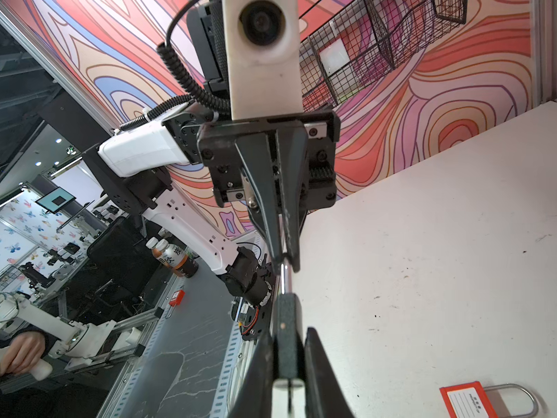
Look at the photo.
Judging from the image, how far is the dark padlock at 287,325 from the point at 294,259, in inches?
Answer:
~1.1 inches
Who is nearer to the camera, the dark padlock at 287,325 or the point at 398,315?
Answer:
the dark padlock at 287,325
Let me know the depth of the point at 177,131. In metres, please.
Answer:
~0.268 metres
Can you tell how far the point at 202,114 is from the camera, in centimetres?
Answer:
~24.6 centimetres
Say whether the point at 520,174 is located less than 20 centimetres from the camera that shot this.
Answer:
no
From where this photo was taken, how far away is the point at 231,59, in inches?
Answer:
~5.1 inches
